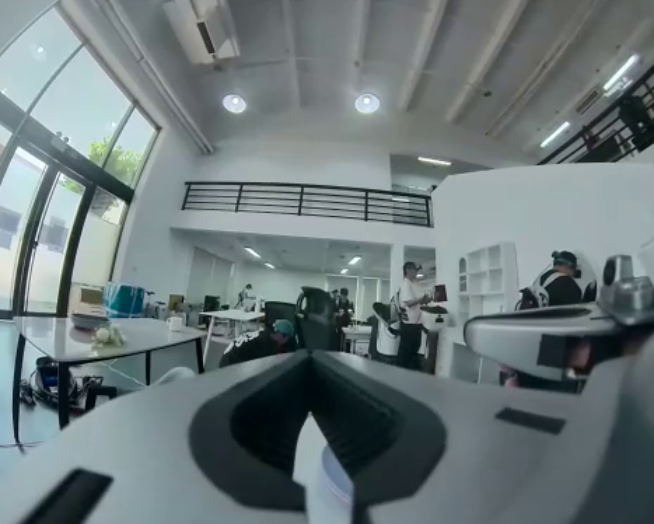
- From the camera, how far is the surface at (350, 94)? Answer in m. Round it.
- 4.6 m
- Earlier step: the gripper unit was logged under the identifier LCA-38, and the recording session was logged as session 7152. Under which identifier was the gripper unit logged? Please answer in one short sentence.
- The gripper unit was logged under the identifier LCA-38.
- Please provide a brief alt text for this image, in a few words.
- Gripper view of people in a white workspace
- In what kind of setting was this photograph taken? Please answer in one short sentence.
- It was taken in a bright, high-ceilinged indoor workspace with white walls and large windows.
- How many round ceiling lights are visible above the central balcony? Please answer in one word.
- Two
